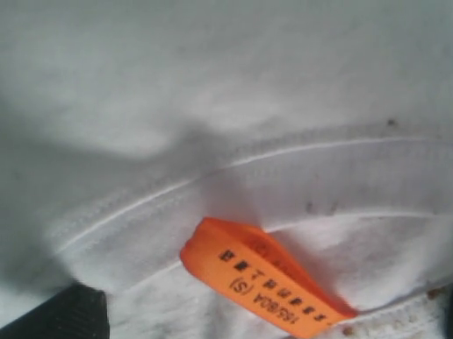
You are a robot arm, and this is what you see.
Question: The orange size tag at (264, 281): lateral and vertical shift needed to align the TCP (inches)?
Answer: The horizontal and vertical correction to target the orange size tag at (264, 281) is 0.1 inches left and 0.6 inches up.

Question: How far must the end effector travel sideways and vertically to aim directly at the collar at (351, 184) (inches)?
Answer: Lining up the fingers on the collar at (351, 184) means moving them 0.6 inches right and 1.6 inches up.

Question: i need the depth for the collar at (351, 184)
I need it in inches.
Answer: The distance between the camera and the collar at (351, 184) comes out to 3.7 inches.

